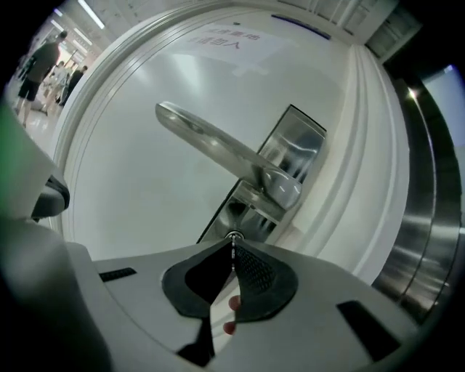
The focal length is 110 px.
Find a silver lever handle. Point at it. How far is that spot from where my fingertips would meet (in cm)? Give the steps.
Where the fingertips would meet: pixel (226, 236), depth ≈ 10.7 cm
Silver lever handle: pixel (270, 181), depth ≈ 6.5 cm
Forward = object depth - fingertip depth = 6.5 - 10.7 = -4.2 cm
Right of the fingertips ≈ 3.0 cm
Down from the fingertips ≈ -5.5 cm
Total distance = √(forward² + right² + down²) = √((-4.2)² + 3.0² + (-5.5)²) = 7.5 cm
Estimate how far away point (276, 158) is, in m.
0.13
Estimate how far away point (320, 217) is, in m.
0.10
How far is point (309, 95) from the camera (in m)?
0.13
